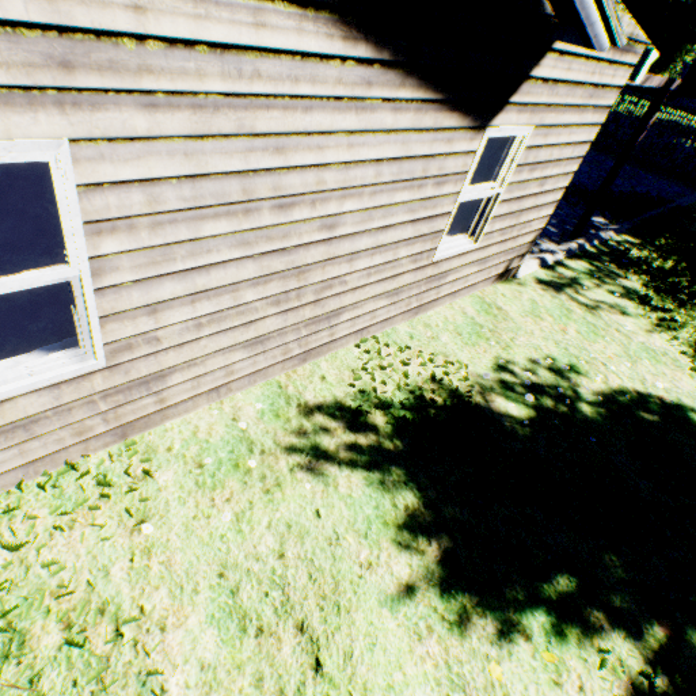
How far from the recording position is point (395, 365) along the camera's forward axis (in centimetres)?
542

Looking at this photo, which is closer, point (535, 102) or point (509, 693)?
point (509, 693)

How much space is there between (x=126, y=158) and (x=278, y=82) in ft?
3.52

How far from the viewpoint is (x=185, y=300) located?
128 inches

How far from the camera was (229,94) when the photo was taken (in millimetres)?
2533

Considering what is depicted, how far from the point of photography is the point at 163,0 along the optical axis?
2.03 m

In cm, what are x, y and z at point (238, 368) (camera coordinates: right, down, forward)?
(-110, 20, 422)

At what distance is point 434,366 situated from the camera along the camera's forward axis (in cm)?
555

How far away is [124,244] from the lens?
2.64 metres

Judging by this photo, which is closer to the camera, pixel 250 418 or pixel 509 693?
pixel 509 693

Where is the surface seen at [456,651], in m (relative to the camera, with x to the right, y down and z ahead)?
(0.76, 2.17, 3.19)

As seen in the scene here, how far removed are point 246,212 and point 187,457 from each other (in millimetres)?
2185

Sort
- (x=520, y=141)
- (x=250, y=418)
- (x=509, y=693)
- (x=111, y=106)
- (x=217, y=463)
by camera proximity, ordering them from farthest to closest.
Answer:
(x=520, y=141), (x=250, y=418), (x=217, y=463), (x=509, y=693), (x=111, y=106)

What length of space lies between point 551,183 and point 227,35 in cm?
572

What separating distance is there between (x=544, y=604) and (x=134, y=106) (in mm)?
4518

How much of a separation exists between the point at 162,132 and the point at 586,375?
6005 millimetres

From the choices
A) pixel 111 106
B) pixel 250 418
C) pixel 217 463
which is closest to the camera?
pixel 111 106

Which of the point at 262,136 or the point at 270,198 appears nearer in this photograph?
the point at 262,136

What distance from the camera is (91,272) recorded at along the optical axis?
2.59 m

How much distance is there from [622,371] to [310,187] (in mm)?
5462

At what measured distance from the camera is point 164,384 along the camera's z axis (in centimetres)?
365

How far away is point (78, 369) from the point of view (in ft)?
9.63

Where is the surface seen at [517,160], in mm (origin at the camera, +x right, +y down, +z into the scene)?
(2050, -2293, 5476)
